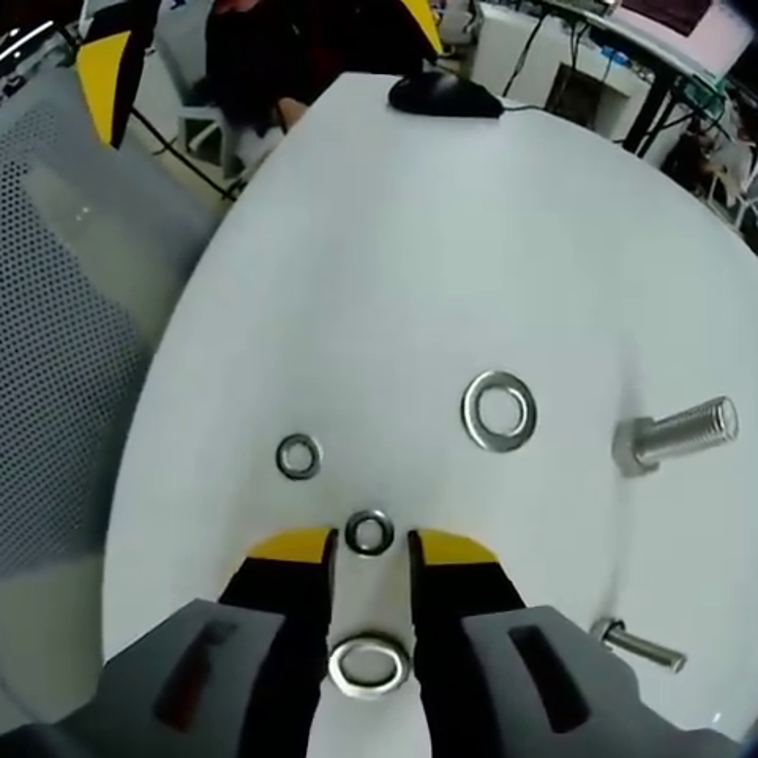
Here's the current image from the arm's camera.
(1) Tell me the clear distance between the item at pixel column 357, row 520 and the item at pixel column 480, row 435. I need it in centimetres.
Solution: 4.7
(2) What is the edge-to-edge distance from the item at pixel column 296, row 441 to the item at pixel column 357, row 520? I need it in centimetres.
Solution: 2.2
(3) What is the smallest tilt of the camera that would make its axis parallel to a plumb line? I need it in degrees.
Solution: 19
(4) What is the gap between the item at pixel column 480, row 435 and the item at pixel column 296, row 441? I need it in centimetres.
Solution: 5.8
